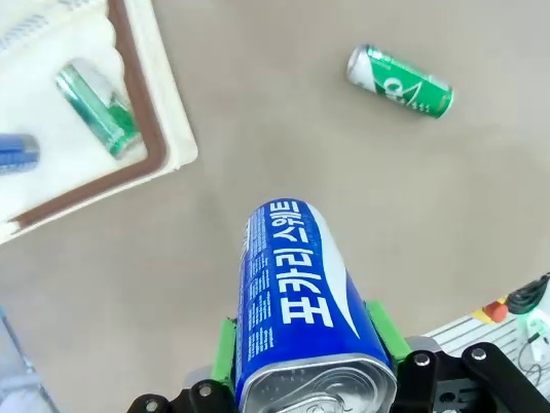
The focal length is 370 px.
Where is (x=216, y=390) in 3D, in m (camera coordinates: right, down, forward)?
(-0.017, 0.053, 0.098)

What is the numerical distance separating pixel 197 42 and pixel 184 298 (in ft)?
1.105

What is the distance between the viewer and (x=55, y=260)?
461 mm

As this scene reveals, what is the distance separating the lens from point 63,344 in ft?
1.583

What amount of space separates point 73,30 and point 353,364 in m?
0.511

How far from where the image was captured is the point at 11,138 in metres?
0.375

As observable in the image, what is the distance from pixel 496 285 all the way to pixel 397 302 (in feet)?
0.609

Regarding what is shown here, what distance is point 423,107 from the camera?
43.5 cm

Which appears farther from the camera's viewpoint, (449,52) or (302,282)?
(449,52)

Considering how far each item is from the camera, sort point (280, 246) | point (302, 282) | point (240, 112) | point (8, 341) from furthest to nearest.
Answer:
point (8, 341)
point (240, 112)
point (280, 246)
point (302, 282)

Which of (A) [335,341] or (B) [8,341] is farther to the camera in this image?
(B) [8,341]

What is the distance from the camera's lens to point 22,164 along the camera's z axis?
39.9 centimetres

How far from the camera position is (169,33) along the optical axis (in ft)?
1.401

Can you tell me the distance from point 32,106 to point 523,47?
741 millimetres

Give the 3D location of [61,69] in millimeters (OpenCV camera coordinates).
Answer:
(-285, -182, 417)

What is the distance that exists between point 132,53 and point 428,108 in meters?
0.353

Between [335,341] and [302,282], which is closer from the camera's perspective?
[335,341]

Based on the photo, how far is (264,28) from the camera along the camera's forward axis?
0.438m

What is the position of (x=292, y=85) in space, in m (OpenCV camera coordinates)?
(0.021, -0.152, 0.454)

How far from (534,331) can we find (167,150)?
2.758 feet

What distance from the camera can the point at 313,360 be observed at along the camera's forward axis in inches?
3.68

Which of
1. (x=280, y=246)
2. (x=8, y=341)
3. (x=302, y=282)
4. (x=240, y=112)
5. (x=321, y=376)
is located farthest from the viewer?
(x=8, y=341)

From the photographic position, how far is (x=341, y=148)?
473 millimetres
